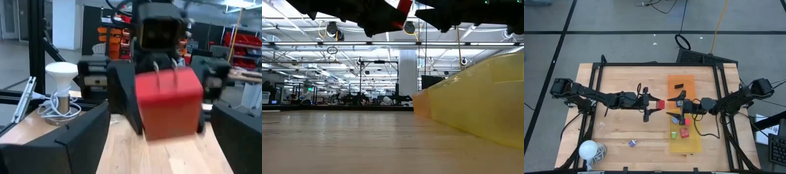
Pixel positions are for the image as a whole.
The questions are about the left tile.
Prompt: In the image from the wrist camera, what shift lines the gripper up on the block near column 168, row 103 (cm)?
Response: Right: 0.6 centimetres, then up: 0.1 centimetres.

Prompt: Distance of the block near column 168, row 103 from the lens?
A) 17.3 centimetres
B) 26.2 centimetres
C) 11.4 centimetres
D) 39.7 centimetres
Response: C)

